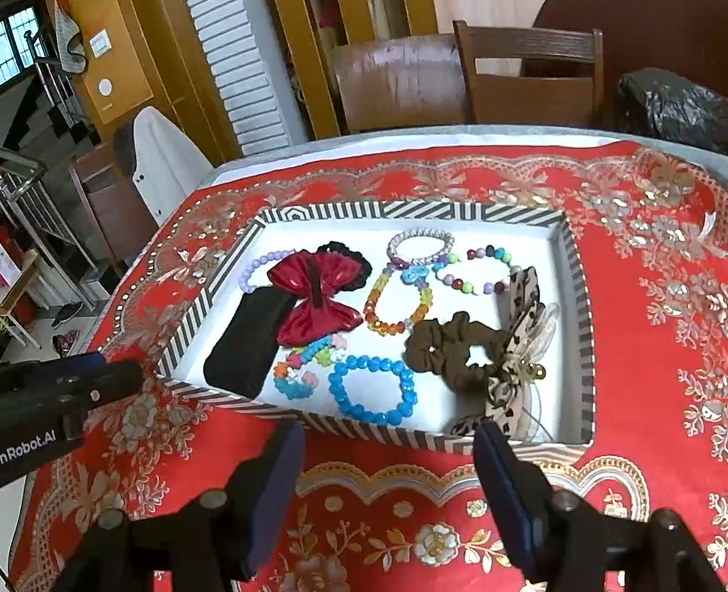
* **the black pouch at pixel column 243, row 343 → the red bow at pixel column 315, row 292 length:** 73 mm
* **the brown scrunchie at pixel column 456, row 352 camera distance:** 240 mm
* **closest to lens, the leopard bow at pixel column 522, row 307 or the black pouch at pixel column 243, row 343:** The leopard bow
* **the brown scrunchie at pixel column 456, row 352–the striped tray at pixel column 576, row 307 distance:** 105 mm
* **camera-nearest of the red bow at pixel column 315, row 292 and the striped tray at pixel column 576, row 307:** The striped tray
